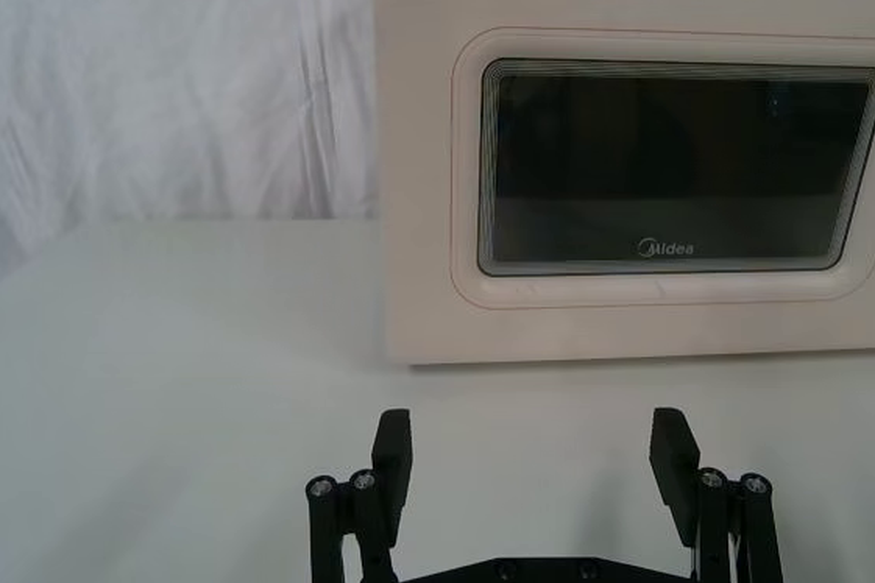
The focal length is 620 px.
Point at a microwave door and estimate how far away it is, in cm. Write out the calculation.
Pixel: (680, 169)
Edge pixels: (480, 167), (861, 175)
Size in the image = √((861 - 480)² + (175 - 167)²) = 381 px
Actual size ≈ 22.7 cm
Distance = focal length × actual size / size in the image = 620 × 22.7 / 381 = 36.9 cm
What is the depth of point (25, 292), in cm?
47.6
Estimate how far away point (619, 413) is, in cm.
36.5
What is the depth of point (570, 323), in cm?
37.8
